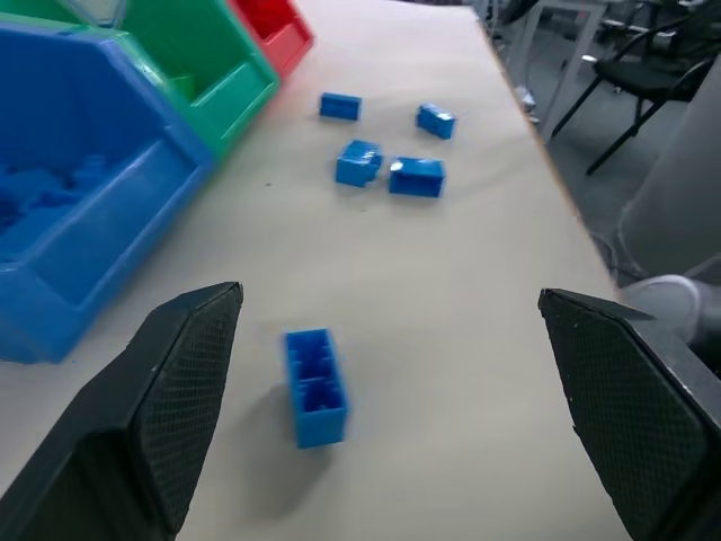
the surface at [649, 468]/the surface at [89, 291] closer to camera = The surface at [649, 468].
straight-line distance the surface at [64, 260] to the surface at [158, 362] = 4.0 in.
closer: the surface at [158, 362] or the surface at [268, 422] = The surface at [158, 362].
